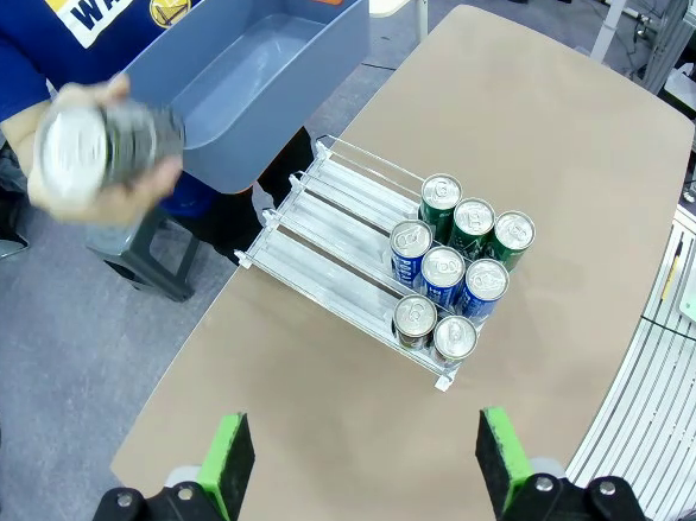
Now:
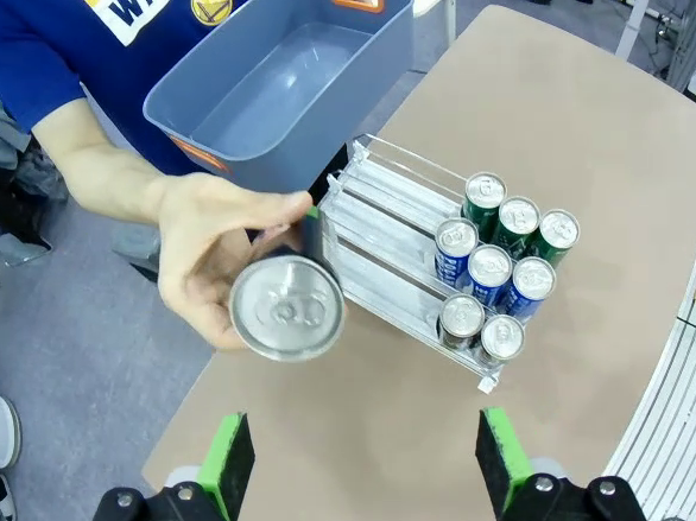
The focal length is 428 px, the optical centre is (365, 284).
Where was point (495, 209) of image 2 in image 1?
[451, 210]
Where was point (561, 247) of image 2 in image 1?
[515, 248]
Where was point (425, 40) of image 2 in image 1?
[399, 38]
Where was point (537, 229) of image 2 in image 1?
[491, 231]
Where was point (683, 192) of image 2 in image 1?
[649, 193]
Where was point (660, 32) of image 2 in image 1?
[639, 32]
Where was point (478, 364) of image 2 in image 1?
[434, 364]
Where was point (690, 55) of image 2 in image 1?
[668, 54]
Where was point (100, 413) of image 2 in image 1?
[76, 409]
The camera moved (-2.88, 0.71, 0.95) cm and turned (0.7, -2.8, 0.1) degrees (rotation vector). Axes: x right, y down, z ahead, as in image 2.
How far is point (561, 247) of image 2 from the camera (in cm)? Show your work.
Match in image 1: (515, 248)
Lens distortion: too large to triangulate
Depth by eye ≈ 47.6 cm
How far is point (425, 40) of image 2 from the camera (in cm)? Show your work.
Match in image 1: (399, 38)
Lens distortion: too large to triangulate
Depth by eye ≈ 194.0 cm
